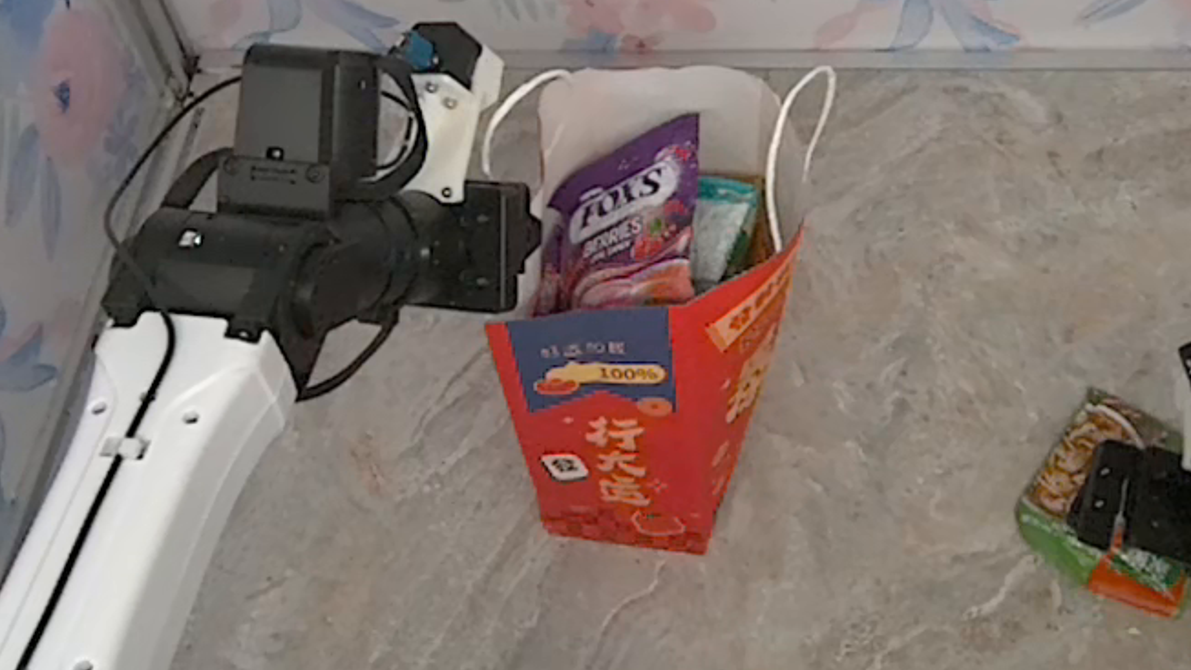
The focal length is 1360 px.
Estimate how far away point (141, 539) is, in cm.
46.1
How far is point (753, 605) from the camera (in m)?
0.913
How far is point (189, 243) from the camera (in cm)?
54.2
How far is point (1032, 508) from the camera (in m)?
0.957
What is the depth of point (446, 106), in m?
0.710
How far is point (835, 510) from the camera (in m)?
0.959
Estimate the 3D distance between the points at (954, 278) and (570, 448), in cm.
37.8
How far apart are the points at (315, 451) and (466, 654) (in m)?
0.196
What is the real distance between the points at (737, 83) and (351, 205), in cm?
29.3
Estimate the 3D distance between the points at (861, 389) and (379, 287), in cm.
47.1
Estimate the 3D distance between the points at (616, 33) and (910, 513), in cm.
52.7
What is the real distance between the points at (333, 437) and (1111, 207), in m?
0.642
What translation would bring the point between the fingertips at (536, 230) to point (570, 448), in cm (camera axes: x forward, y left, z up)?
5.1, -1.4, -13.6
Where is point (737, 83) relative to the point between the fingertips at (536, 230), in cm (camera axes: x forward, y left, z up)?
6.5, -11.7, 9.2
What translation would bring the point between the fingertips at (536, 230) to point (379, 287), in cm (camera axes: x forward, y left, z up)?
-15.4, 5.0, -2.3
